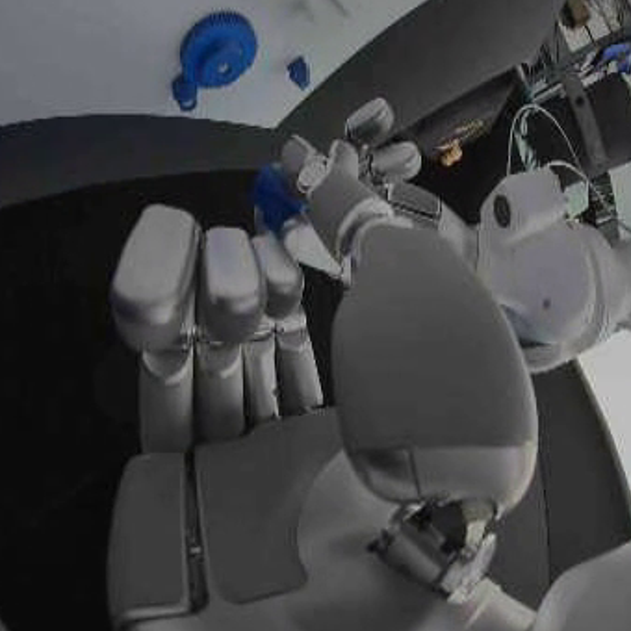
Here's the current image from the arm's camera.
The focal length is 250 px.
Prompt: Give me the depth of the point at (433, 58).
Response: roughly 26.5 cm

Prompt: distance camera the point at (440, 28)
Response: roughly 20.0 cm

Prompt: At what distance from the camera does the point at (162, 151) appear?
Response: roughly 23.1 cm

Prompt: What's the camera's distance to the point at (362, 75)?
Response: roughly 26.5 cm

